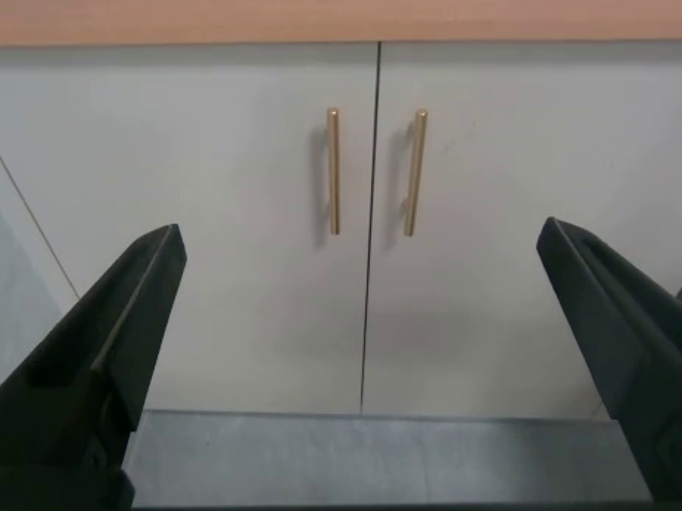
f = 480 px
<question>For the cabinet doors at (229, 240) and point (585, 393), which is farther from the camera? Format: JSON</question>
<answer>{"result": "point (585, 393)"}</answer>
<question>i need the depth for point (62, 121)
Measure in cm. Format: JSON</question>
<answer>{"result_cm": 44.5}</answer>
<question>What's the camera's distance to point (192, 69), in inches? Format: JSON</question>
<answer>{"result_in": 16.2}</answer>
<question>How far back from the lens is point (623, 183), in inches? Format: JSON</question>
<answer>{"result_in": 19.7}</answer>
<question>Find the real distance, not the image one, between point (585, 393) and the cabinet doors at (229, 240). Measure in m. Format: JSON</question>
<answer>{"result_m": 0.621}</answer>
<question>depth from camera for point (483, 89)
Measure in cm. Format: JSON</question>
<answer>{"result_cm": 42.8}</answer>
